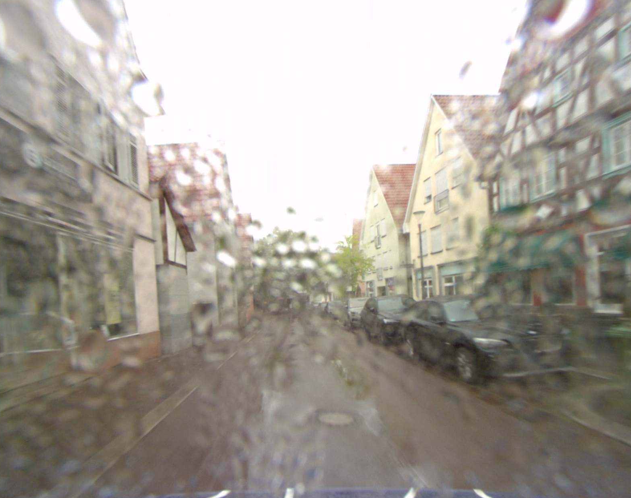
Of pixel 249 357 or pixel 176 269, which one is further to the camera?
pixel 176 269

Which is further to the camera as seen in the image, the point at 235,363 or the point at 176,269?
the point at 176,269

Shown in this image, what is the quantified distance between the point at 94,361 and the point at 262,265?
145ft

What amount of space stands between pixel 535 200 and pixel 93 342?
13.6 meters

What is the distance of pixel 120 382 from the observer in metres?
7.67

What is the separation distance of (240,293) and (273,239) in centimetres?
3229

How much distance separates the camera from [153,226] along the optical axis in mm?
11092

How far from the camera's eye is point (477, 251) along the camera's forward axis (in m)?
17.3

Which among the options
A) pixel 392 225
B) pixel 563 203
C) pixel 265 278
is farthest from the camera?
pixel 265 278

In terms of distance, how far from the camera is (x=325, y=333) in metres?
16.8

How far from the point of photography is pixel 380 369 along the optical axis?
7949 mm

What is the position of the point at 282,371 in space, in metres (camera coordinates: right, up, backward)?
(-0.82, -2.97, -8.43)

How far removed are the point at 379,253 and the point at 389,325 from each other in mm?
21037

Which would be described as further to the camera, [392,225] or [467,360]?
[392,225]

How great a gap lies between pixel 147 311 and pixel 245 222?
89.8 feet

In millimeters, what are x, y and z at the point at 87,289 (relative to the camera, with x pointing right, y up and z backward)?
(-5321, -931, -8118)

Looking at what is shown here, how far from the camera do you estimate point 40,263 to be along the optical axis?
31.4 feet

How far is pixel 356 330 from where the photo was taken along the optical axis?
18.1 m

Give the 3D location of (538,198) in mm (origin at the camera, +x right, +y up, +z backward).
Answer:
(7160, 1514, -12759)

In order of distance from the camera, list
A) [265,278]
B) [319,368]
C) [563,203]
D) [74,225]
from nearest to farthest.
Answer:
[74,225]
[319,368]
[563,203]
[265,278]

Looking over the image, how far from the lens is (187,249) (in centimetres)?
1312

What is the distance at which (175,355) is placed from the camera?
10839mm

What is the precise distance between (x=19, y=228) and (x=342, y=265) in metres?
20.2
